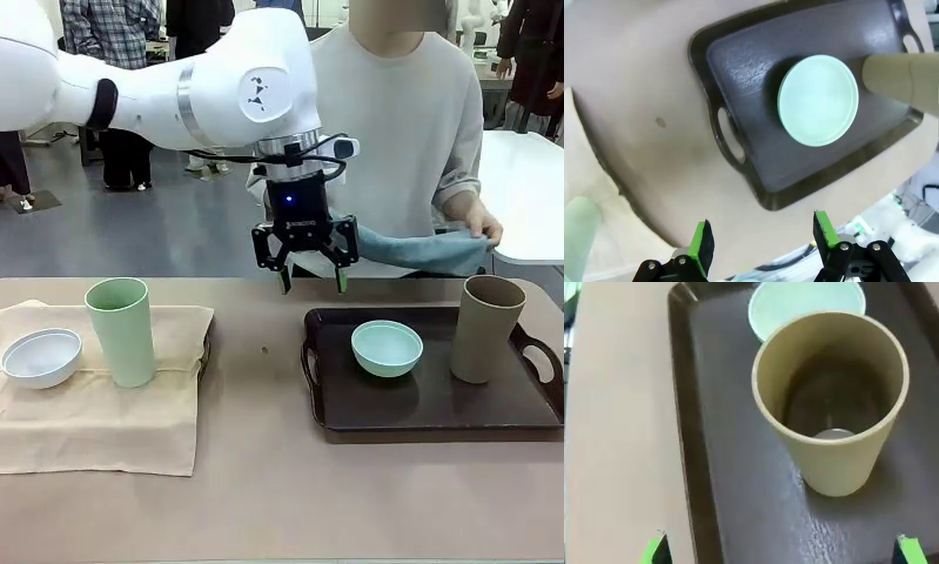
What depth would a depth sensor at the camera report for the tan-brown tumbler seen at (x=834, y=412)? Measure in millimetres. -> 327
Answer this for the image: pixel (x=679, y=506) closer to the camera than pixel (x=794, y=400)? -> No
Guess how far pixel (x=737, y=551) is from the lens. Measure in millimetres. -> 346
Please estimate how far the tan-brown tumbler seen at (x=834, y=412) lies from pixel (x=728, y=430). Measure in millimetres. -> 117
